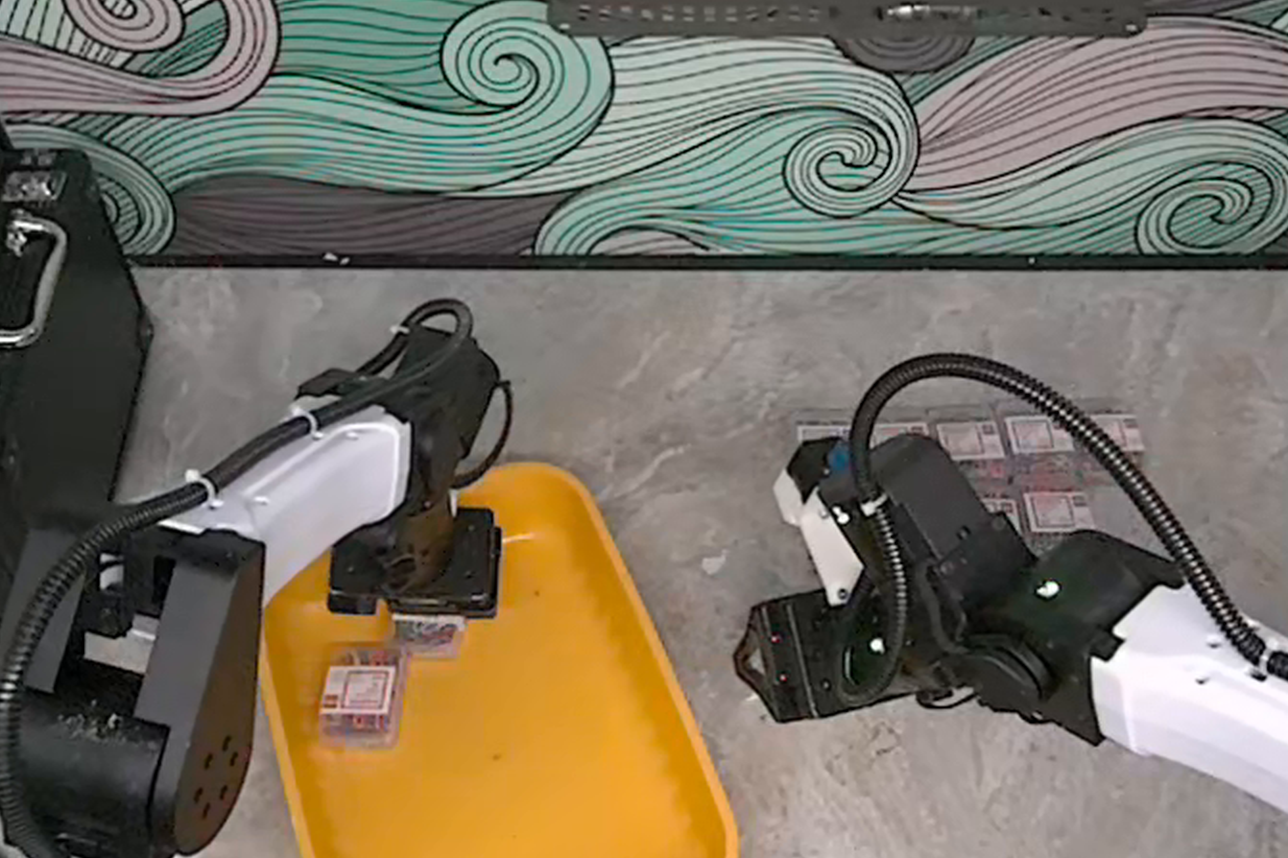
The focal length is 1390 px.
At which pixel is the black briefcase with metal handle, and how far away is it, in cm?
(12, 457), 86.8 cm
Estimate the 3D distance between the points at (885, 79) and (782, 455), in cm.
32.4
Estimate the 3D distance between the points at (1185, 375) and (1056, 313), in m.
0.117
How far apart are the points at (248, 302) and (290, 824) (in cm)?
51.9
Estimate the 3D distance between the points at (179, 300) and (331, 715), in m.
0.446
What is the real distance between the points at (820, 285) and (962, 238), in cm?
14.2
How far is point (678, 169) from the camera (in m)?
1.208
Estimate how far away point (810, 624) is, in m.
0.745
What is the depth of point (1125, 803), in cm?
91.6
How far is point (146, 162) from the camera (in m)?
1.196
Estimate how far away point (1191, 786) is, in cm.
92.5
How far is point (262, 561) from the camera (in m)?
0.551
